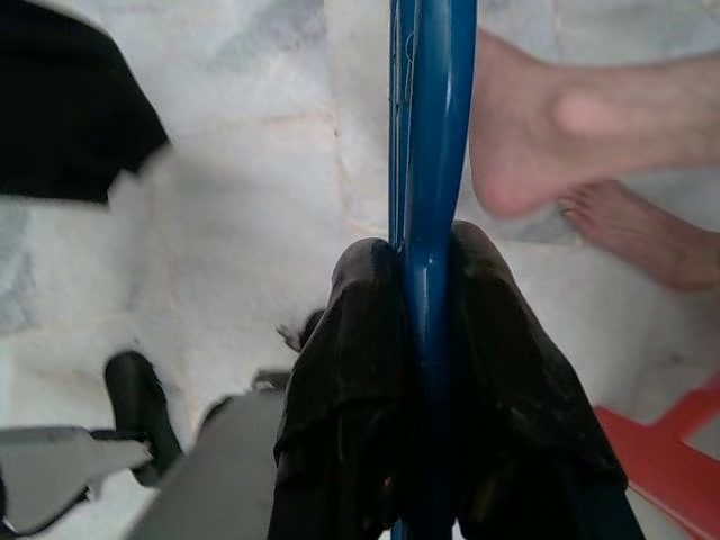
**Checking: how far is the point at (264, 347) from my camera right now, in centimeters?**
about 63.3 cm

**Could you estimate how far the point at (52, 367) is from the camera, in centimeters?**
about 65.1 cm

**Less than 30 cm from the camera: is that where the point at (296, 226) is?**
no

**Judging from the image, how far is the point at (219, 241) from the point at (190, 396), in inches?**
about 8.8 in

